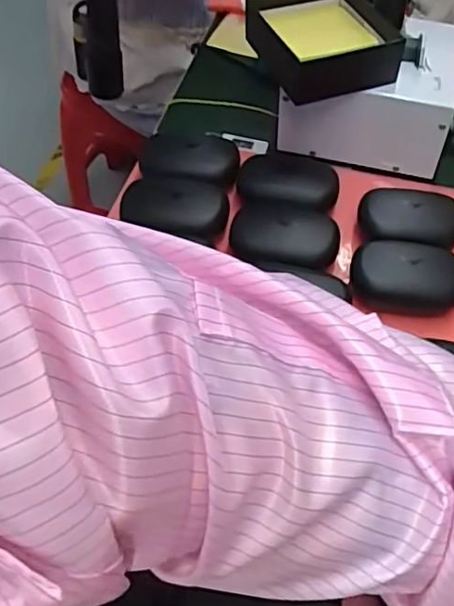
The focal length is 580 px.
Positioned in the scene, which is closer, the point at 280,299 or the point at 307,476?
the point at 307,476

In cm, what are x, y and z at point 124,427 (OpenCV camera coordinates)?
(-2.4, 3.0, 14.7)

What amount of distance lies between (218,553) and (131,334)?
0.08 m

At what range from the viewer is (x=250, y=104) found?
59.7 centimetres

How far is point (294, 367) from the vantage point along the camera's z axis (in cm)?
19.8

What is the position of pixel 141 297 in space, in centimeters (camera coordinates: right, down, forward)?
(-2.2, -0.2, 15.6)

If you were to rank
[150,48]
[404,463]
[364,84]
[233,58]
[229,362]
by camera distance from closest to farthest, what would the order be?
1. [229,362]
2. [404,463]
3. [364,84]
4. [233,58]
5. [150,48]

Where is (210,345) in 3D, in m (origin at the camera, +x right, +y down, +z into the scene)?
(-0.004, 0.013, 0.180)

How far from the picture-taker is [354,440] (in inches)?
7.71

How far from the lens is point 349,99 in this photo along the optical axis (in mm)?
482

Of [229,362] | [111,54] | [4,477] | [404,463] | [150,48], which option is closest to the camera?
[4,477]

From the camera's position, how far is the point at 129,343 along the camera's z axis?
0.511 feet

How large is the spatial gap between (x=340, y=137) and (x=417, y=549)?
1.312 ft

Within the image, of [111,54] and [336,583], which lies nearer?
[336,583]

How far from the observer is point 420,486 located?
20.5cm

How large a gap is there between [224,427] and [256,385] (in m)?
0.02

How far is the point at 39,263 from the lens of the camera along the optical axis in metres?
0.14

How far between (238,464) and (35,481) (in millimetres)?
62

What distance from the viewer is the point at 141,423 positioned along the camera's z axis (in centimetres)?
14.8

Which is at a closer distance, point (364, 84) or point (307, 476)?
point (307, 476)

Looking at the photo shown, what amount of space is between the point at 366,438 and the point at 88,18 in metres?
0.52

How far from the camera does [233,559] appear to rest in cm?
19.1

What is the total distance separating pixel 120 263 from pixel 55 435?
4.7 cm
